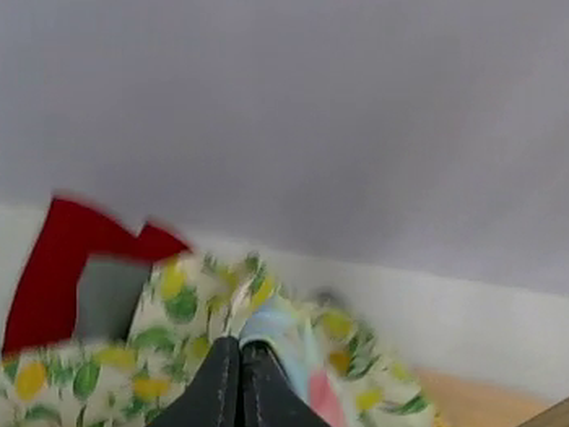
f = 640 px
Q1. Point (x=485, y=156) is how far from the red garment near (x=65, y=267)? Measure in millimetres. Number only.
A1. 323

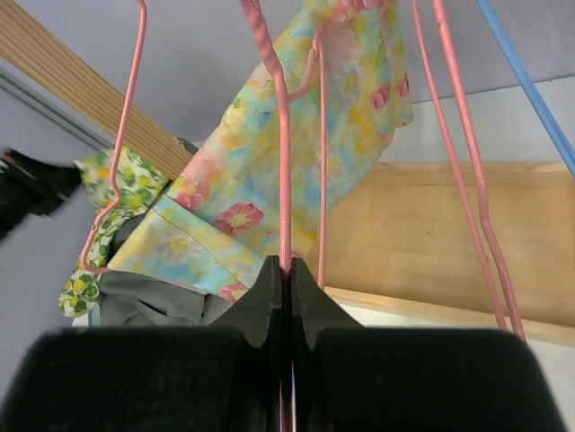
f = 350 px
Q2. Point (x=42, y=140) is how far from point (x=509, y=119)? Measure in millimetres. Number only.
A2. 986

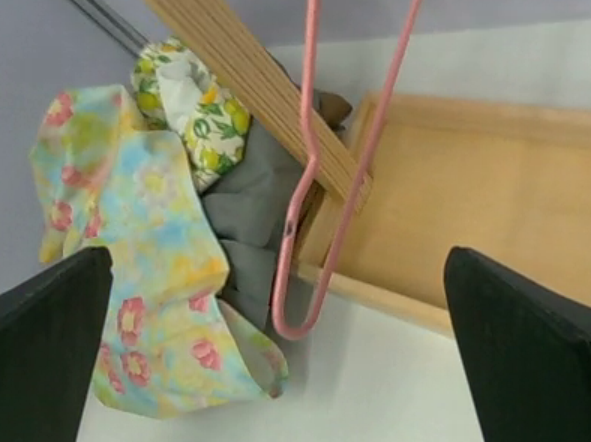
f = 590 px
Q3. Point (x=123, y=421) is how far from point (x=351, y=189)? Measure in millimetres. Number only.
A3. 404

